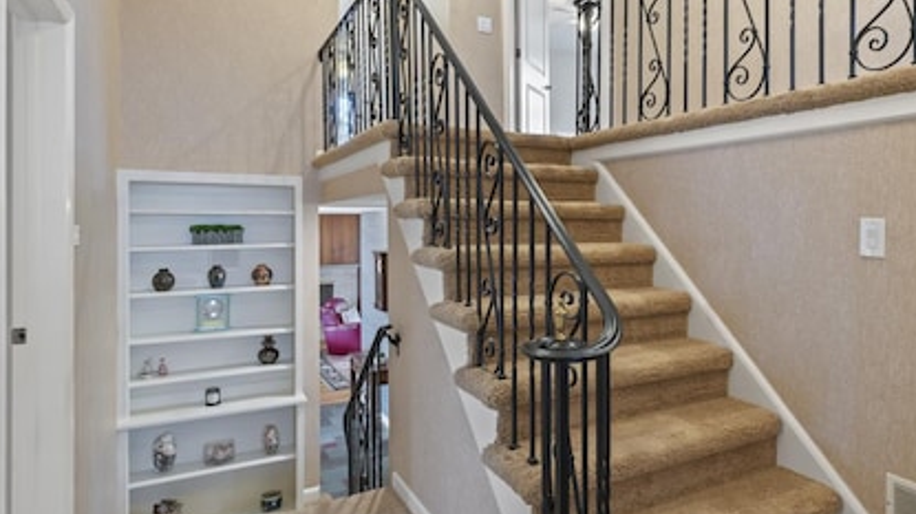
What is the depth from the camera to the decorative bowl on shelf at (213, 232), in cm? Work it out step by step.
Edges: (189, 234), (244, 234)
Actual size across the view ~ 37.9 cm
Size in the image = 244 - 189 = 55 px
Focal length ~ 610 px
Depth = focal length * actual size / size in the image = 610 * 37.9 / 55 = 420.3 cm
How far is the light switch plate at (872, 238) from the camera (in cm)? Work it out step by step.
Edges: (872, 216), (871, 259)
Actual size across the view ~ 14.1 cm
Size in the image = sqrt((872 - 871)**2 + (259 - 216)**2) = 43 px
Depth = focal length * actual size / size in the image = 610 * 14.1 / 43 = 200.0 cm
